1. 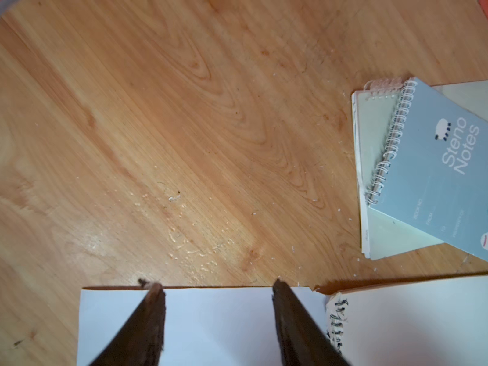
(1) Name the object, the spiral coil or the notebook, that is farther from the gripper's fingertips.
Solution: The spiral coil.
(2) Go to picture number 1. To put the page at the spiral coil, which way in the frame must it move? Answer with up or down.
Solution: Up.
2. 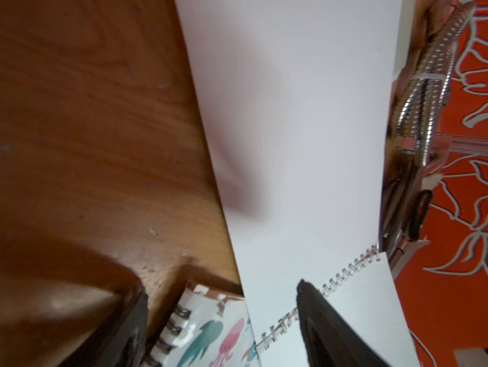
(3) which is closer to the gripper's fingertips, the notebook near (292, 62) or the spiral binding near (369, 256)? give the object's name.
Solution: The notebook.
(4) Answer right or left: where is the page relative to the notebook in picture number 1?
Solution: Left.
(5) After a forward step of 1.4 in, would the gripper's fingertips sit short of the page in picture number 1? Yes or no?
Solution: Yes.
